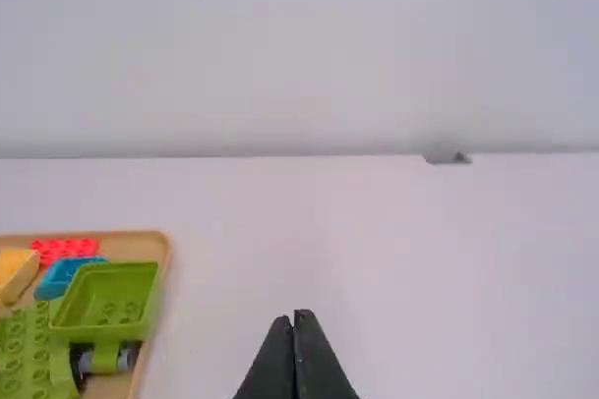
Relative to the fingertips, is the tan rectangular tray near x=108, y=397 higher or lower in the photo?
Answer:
Lower.
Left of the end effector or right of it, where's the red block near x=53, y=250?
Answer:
Left.
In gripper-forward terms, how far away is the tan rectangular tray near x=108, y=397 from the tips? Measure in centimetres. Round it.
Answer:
~10 cm.
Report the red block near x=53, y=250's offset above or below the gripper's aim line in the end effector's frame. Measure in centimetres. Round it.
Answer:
14 cm down.
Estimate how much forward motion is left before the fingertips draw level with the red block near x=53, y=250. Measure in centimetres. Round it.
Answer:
~24 cm.
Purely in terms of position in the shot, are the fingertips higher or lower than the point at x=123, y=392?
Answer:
Higher.
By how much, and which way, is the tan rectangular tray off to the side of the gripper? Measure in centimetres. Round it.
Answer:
13 cm to the left.
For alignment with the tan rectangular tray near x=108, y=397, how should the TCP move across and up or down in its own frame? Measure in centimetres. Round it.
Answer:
13 cm to the left and 17 cm down.
